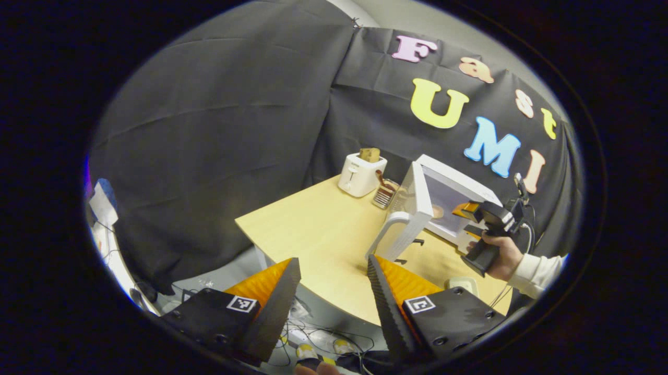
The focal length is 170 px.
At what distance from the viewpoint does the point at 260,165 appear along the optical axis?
0.832 metres

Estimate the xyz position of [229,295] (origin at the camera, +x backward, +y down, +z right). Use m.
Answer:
(-0.061, 0.067, -0.058)

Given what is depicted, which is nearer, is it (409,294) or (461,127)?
(409,294)

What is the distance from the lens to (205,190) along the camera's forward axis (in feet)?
2.036

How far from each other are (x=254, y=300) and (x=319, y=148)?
1.144 metres

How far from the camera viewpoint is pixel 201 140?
0.504m

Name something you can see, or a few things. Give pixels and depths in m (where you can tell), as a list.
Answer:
- small rack (385, 194): 0.664 m
- door (409, 208)

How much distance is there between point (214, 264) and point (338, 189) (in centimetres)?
100.5

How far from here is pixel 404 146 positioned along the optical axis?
0.908m

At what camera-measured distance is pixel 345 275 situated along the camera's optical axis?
372mm

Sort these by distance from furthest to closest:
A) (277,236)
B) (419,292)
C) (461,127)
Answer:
(461,127) > (277,236) > (419,292)

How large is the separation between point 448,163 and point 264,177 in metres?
1.098

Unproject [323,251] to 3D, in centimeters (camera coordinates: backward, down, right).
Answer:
(-43.0, 19.2, -2.6)

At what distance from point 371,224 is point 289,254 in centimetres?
31.5

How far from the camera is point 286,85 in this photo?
0.677 metres

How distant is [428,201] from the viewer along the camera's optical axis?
0.921ft

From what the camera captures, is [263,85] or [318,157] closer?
[263,85]

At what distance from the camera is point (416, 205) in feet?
0.874
